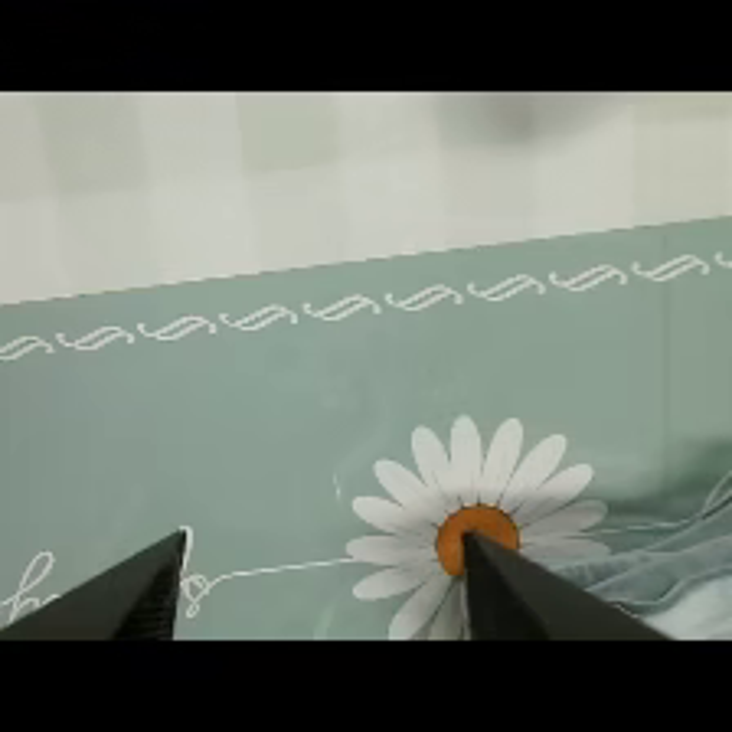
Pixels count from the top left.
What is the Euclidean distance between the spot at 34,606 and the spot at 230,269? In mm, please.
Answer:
About 189 mm.
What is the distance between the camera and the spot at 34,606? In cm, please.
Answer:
Roughly 36.5 cm from the viewpoint.
